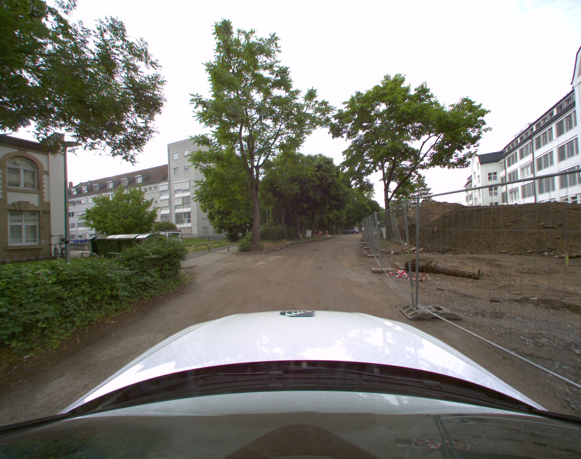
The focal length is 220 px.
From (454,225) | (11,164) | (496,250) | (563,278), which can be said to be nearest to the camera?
(563,278)

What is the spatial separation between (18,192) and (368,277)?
21558 millimetres

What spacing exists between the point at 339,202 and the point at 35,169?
2672 cm

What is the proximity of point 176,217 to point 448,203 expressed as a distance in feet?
159

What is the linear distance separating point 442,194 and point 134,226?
3726cm

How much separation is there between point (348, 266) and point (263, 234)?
1010 cm

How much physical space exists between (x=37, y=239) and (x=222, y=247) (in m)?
12.0

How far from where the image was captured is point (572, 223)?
9.19 m

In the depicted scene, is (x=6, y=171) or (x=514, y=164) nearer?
(x=6, y=171)

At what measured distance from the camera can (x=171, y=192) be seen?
44.8 m

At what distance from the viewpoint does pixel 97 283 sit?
3.85m

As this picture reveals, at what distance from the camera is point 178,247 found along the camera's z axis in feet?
20.1

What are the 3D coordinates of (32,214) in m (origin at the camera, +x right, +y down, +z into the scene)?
(-17.88, -0.92, 14.82)

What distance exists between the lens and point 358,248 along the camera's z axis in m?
14.3

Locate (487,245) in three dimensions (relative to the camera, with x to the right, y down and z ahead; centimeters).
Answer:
(892, 79, 1006)

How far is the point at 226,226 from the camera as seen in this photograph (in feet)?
96.7

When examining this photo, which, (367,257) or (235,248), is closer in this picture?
(367,257)

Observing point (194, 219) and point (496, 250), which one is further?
point (194, 219)

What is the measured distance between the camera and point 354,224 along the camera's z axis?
66.3 m

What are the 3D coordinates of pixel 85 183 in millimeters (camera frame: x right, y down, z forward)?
(-63449, -13456, 66041)

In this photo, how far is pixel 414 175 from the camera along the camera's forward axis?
1590 centimetres

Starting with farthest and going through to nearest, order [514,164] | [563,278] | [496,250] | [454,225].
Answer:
[514,164], [454,225], [496,250], [563,278]

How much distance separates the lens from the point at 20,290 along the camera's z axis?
2767mm
